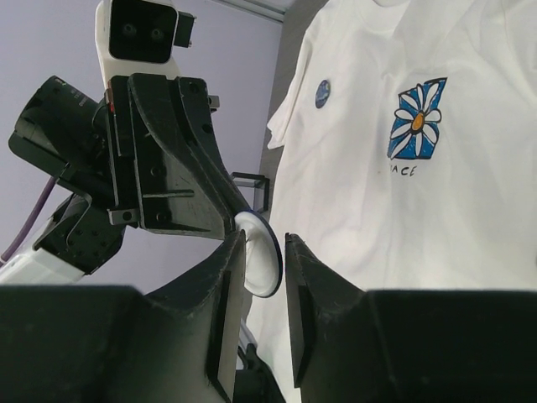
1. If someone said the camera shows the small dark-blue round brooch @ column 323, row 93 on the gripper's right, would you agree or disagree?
agree
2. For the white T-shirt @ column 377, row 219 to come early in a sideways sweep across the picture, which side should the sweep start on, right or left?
right
